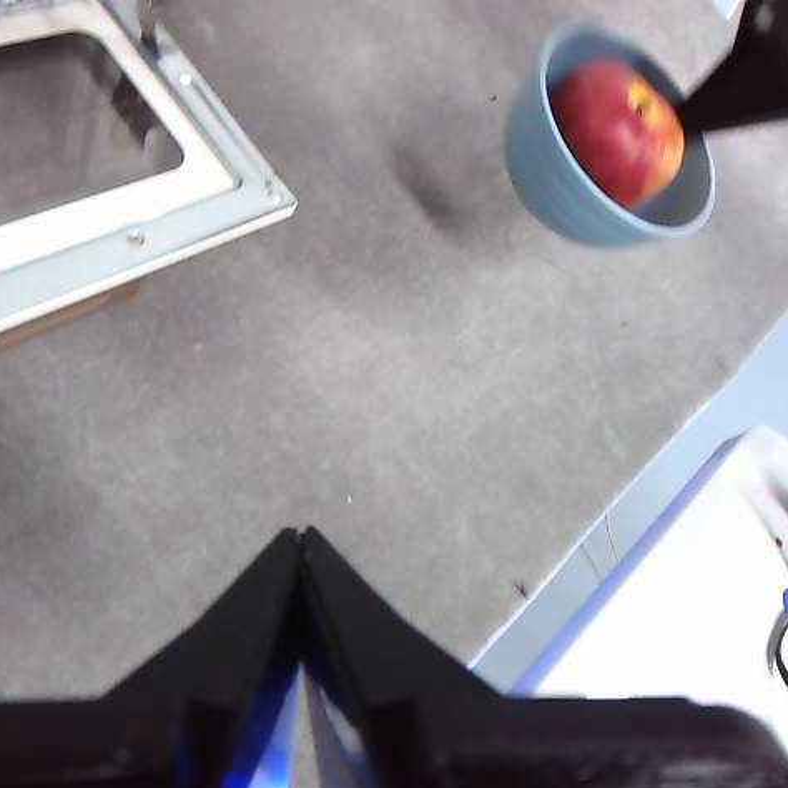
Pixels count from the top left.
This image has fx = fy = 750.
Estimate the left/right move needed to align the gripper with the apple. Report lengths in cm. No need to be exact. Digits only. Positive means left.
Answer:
-15
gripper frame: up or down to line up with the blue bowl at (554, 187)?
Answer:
up
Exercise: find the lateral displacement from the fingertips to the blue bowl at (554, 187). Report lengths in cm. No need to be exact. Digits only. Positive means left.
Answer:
-12
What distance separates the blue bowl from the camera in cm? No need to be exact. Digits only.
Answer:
37
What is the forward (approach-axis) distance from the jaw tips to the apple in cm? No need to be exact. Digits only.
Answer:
28
